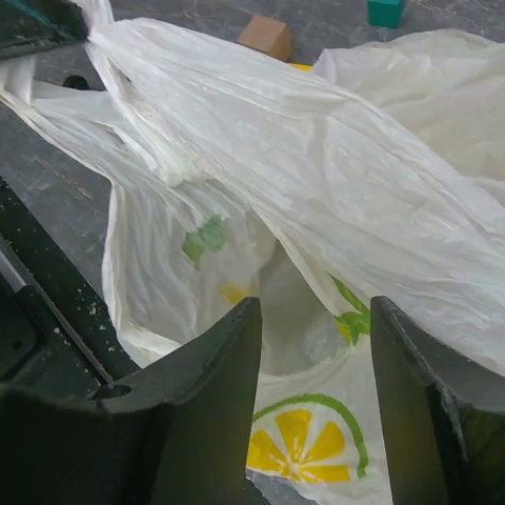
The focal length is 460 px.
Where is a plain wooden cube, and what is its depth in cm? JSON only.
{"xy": [264, 37], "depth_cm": 35.9}
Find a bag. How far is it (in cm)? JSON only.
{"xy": [406, 174], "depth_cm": 16.3}
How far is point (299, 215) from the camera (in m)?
0.164
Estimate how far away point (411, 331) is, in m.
0.109
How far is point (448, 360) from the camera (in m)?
0.092
